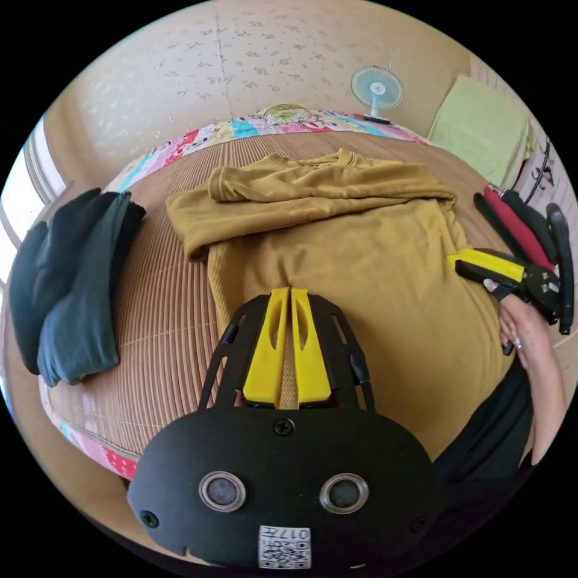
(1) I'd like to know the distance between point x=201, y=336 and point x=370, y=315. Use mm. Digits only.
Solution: 199
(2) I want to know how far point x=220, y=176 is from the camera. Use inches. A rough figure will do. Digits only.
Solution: 9
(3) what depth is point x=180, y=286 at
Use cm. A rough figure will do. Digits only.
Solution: 21
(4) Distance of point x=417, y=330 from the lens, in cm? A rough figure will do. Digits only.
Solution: 17
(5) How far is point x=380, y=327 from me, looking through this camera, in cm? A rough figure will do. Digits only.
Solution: 18
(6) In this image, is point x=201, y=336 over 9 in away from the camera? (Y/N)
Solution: N
